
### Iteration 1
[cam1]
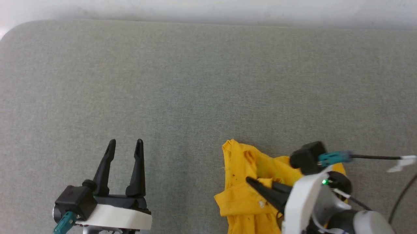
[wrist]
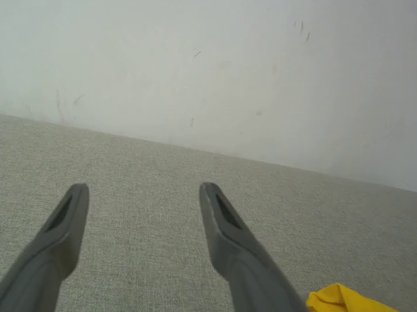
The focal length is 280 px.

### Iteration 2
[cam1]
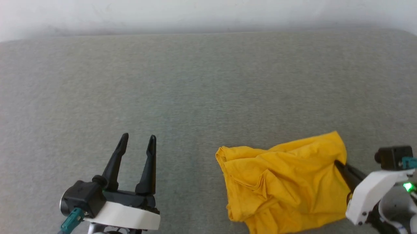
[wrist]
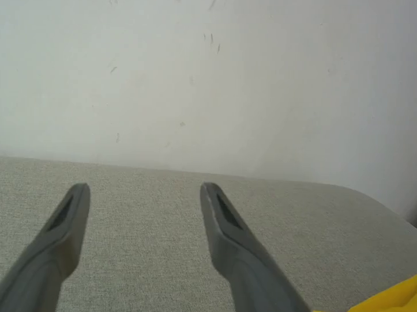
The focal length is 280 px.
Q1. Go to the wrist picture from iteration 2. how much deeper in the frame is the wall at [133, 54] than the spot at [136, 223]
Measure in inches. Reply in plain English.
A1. From the camera, the wall at [133, 54] is more distant than the spot at [136, 223] by 6.7 inches.

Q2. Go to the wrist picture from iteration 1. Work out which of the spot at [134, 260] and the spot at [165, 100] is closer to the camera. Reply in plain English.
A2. The spot at [134, 260] and the spot at [165, 100] differ in depth, and the closer of them is the spot at [134, 260].

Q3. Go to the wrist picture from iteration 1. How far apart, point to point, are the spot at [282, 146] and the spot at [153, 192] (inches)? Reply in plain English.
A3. The actual distance between the spot at [282, 146] and the spot at [153, 192] is close to 16.1 inches.

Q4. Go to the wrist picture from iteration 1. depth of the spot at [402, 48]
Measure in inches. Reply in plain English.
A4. The spot at [402, 48] lies at roughly 22.8 inches from the camera.

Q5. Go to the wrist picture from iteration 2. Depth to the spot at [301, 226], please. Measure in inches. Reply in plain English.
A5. The camera sees the spot at [301, 226] at a depth of 16.7 inches.

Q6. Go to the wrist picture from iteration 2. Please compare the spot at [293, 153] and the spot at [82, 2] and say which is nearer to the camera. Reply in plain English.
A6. Measured from the camera, the closer of the spot at [293, 153] and the spot at [82, 2] is the spot at [82, 2].

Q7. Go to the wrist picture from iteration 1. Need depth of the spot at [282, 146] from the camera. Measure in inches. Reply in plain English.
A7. The spot at [282, 146] lies at roughly 25.8 inches from the camera.

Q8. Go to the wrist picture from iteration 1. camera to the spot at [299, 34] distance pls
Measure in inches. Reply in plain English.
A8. Seen from the camera, the spot at [299, 34] lies at a depth of 21.0 inches.

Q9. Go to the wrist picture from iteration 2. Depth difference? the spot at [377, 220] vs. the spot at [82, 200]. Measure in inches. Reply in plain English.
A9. The camera's distance to the spot at [377, 220] is greater than its distance to the spot at [82, 200] by 18.2 inches.

